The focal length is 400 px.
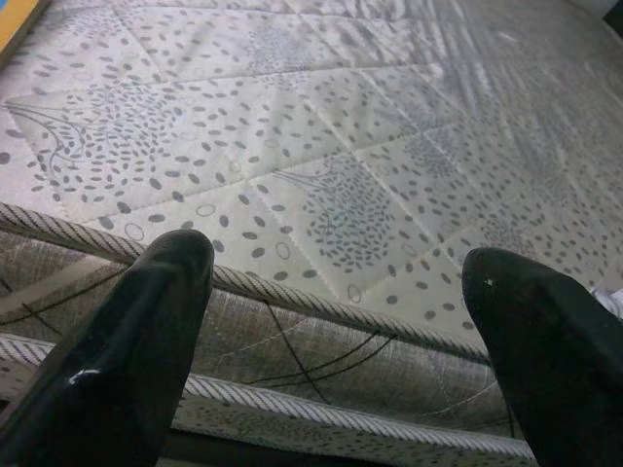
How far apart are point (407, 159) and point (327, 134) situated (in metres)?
0.073

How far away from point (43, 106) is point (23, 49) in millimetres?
55

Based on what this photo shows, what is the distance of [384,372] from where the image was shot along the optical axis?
227 millimetres

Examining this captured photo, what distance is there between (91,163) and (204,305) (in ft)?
0.525

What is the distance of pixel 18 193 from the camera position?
0.188 meters

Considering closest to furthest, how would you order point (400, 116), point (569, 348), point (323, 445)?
point (569, 348)
point (323, 445)
point (400, 116)

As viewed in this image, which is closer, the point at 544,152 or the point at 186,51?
the point at 186,51

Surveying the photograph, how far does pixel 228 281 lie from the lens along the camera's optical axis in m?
0.201

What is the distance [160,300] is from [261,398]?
0.589 ft

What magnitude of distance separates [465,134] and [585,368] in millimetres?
381

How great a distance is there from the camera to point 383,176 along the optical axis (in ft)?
1.001

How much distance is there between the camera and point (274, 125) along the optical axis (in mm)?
292

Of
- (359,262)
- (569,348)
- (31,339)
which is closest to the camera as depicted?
(569,348)

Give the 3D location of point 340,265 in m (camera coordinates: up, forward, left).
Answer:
(-0.018, 0.238, -0.015)

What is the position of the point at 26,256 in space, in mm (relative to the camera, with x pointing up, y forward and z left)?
(-10, 178, 131)

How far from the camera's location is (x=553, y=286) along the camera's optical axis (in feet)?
0.234

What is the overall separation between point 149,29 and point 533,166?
395 mm

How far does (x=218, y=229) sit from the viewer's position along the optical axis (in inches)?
8.66

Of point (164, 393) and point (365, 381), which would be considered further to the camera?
point (365, 381)

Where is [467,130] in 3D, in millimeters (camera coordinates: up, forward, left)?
(109, 410, -159)

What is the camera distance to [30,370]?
0.678 feet

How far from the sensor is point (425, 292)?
0.253 meters

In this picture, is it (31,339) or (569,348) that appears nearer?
(569,348)
